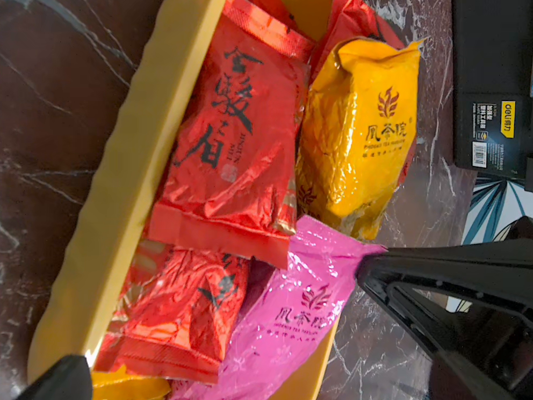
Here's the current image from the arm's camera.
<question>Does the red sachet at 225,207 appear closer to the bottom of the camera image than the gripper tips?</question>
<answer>no</answer>
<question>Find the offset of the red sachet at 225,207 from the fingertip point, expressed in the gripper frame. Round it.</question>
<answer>left: 0 in / up: 1 in / forward: 2 in</answer>
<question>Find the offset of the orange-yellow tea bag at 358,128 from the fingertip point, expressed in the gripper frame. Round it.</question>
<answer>right: 2 in / up: 1 in / forward: 3 in</answer>
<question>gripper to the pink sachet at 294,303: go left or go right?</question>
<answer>right</answer>
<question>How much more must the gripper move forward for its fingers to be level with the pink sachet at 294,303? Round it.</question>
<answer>2 in</answer>
